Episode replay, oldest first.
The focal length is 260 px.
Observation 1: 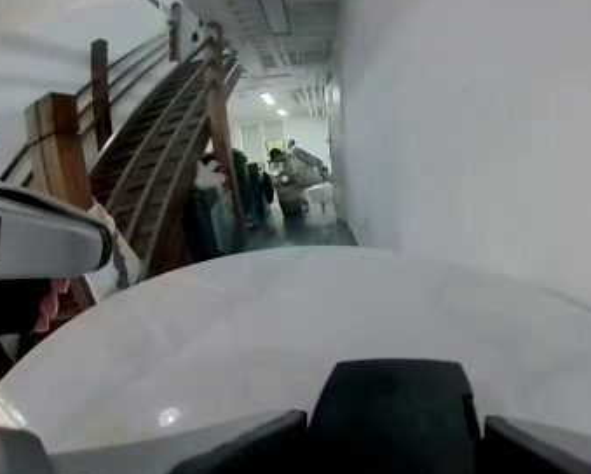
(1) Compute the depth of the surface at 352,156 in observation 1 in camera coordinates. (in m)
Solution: 1.969 m
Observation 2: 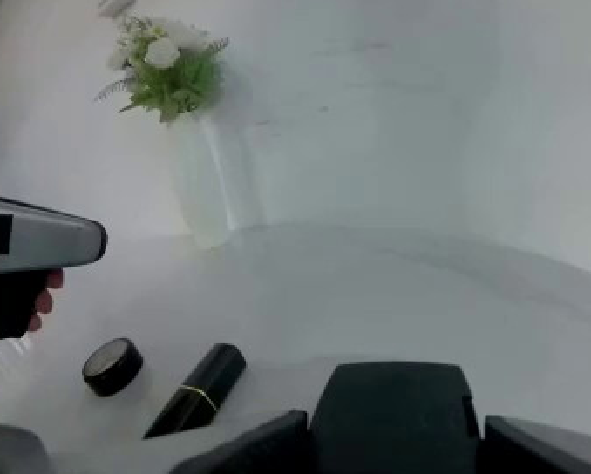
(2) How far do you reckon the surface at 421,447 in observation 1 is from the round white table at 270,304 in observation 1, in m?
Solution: 0.173 m
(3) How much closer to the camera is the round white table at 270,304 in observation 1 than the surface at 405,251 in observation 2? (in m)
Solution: 0.053 m
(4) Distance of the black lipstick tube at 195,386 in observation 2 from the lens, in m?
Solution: 0.139 m
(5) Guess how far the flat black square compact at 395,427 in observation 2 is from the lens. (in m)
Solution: 0.084 m
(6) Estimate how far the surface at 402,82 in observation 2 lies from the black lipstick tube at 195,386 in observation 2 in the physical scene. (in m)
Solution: 0.413 m
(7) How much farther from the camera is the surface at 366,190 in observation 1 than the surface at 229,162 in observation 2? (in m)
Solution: 1.023 m
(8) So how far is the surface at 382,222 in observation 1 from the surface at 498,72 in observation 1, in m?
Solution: 0.924 m
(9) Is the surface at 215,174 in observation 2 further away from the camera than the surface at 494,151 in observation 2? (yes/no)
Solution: Yes
